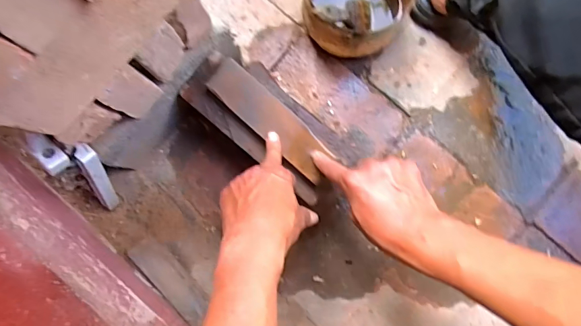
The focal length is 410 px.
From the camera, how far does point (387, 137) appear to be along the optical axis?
2.138 ft

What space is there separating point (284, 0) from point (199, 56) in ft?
0.67

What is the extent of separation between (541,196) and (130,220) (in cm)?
64.9

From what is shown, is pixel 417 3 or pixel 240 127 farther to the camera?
pixel 417 3

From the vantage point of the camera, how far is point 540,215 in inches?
25.23

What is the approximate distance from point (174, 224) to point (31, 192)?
21.2 centimetres

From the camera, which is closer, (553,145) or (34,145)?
(34,145)

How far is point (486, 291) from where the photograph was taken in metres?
0.33

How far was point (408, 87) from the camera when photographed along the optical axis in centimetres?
65.7

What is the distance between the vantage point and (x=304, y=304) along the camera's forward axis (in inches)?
25.17

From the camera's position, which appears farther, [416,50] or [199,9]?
[416,50]

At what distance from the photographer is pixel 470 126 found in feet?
2.14

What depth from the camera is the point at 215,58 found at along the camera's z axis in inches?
21.76

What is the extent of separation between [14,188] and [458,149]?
2.223ft

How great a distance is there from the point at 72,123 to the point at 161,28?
0.14 meters

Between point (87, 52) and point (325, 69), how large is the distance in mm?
382

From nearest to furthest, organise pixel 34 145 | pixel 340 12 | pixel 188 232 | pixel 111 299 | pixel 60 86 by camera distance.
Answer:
pixel 60 86
pixel 34 145
pixel 340 12
pixel 111 299
pixel 188 232

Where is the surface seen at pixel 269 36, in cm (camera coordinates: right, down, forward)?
(-3.5, -20.6, 66.5)

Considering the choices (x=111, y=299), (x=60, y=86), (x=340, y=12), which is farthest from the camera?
(x=111, y=299)

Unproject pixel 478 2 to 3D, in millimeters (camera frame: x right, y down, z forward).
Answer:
(253, -216, 548)

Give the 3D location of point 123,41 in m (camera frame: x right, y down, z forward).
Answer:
(-0.166, -0.120, 0.404)

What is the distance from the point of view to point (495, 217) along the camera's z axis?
2.084 feet

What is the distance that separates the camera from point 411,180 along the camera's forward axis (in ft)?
1.39
